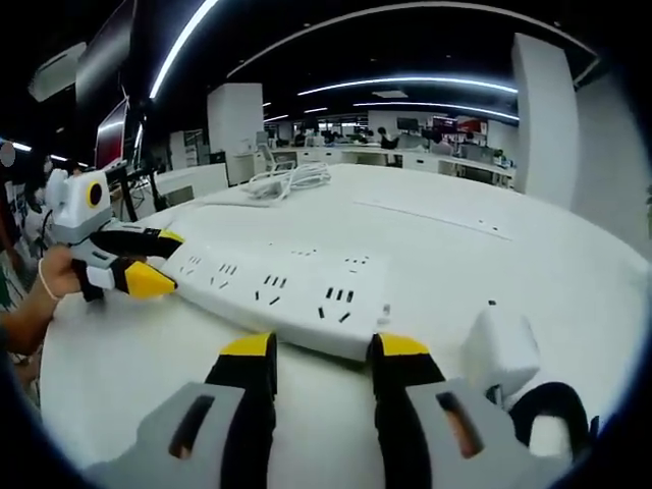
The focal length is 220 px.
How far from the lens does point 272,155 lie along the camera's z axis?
3.169 metres

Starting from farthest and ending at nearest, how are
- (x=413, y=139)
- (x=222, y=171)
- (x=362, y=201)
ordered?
1. (x=413, y=139)
2. (x=222, y=171)
3. (x=362, y=201)

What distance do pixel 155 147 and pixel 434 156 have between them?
18.724ft

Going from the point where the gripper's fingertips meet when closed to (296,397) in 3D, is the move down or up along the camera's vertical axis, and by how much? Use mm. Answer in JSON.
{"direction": "down", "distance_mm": 27}

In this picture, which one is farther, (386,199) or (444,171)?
(444,171)

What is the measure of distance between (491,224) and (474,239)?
97 millimetres

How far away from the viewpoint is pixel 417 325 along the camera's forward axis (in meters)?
0.132

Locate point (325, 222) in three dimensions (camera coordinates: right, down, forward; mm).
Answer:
(0, -30, 308)

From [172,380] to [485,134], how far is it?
5.857 metres

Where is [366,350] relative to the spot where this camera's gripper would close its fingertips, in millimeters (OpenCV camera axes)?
(11, 2, -25)

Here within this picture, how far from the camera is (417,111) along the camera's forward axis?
13.921ft

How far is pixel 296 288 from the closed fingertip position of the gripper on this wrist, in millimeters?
40

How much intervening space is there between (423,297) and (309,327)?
99mm

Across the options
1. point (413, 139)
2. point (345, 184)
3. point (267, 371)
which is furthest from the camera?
point (413, 139)

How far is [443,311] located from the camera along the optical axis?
140 millimetres

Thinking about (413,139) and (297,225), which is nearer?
(297,225)

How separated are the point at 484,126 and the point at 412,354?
19.030 ft

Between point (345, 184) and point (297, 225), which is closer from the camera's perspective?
point (297, 225)

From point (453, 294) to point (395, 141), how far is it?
309.6 cm

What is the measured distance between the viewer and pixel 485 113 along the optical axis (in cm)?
329.5

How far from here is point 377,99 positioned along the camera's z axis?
14.490ft

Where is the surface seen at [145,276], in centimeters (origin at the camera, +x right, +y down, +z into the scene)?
(-14.4, 2.7, 12.6)

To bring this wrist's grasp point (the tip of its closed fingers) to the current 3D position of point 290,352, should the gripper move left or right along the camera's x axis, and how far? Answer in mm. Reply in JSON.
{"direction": "left", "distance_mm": 33}

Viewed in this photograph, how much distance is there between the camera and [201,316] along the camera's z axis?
0.145 meters

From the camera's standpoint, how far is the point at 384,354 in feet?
0.271

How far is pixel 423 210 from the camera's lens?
13.57 inches

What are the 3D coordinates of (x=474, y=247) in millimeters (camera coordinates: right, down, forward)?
(187, 4, 222)
